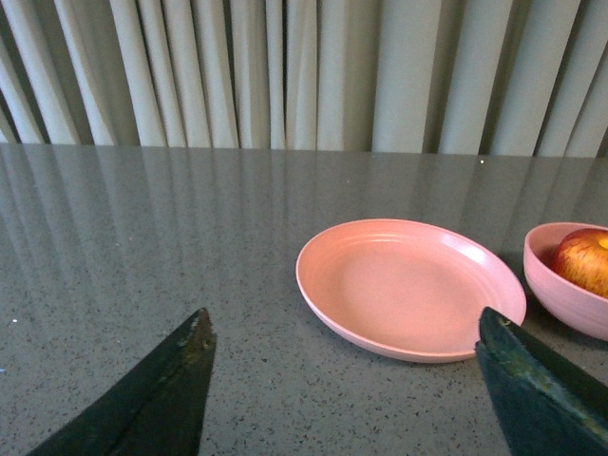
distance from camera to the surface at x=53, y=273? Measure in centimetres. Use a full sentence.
The z-distance from the camera to the surface at x=53, y=273 is 37 centimeters.

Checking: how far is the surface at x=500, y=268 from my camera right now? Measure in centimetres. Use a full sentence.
Measured from the camera, the surface at x=500, y=268 is 34 centimeters away.

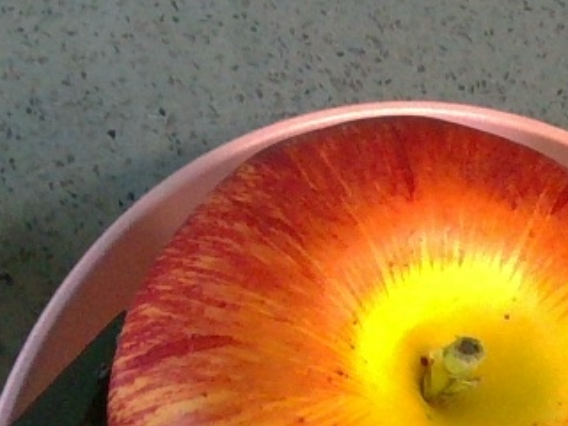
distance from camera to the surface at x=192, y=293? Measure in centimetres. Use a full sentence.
The z-distance from the camera to the surface at x=192, y=293 is 7 centimeters.

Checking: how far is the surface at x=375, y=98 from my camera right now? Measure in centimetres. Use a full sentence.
Measured from the camera, the surface at x=375, y=98 is 19 centimeters away.

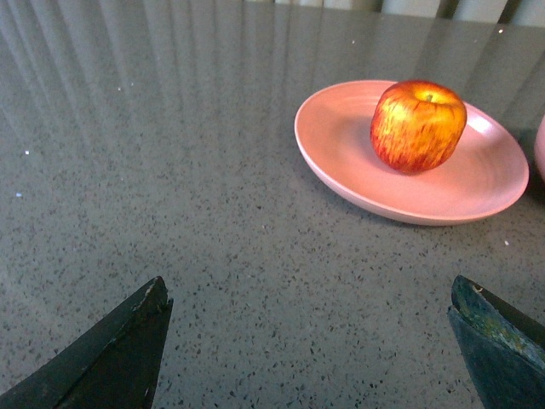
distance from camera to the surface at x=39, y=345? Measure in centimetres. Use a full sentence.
The z-distance from the camera to the surface at x=39, y=345 is 19 centimeters.

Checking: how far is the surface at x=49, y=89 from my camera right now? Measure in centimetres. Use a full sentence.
Measured from the camera, the surface at x=49, y=89 is 38 centimeters away.

